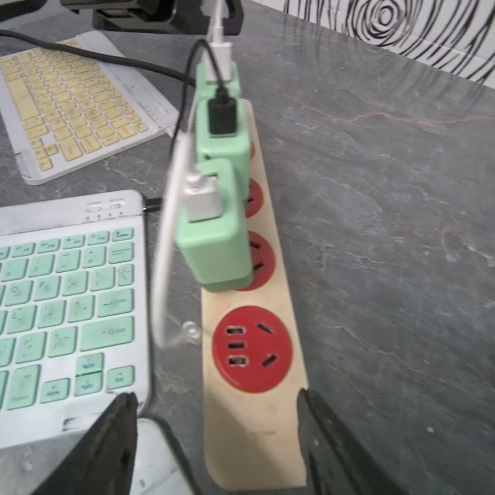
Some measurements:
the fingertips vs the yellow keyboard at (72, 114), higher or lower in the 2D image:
Lower.
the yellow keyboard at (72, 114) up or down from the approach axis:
Up.
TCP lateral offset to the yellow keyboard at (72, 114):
0.147 metres to the left.
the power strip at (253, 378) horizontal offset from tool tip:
0.015 metres to the right.
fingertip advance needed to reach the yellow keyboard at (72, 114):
0.239 metres.
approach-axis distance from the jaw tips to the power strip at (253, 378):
0.018 metres.
